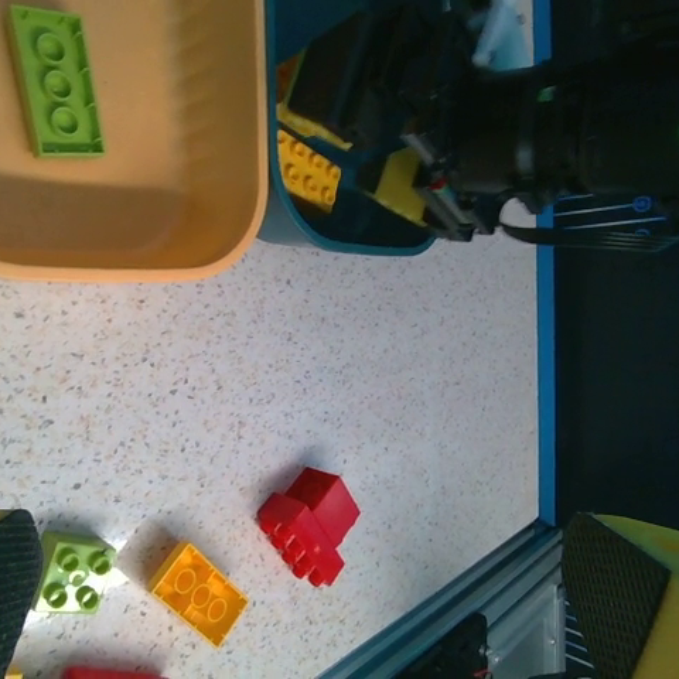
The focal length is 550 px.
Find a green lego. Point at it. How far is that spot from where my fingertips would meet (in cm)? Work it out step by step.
Where the fingertips would meet: at (300, 541), depth ~ 9.3 cm
Green lego: at (45, 38), depth ~ 24.8 cm
Ahead = object depth - fingertip depth = 24.8 - 9.3 = 15.5 cm
Right of the fingertips ~ -11.4 cm
Down from the fingertips ~ -17.1 cm
Distance = sqrt(ahead**2 + right**2 + down**2) = sqrt(15.5**2 + (-11.4)**2 + (-17.1)**2) = 25.7 cm
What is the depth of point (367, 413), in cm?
43.3
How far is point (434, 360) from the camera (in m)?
0.497
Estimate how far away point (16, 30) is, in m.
0.237
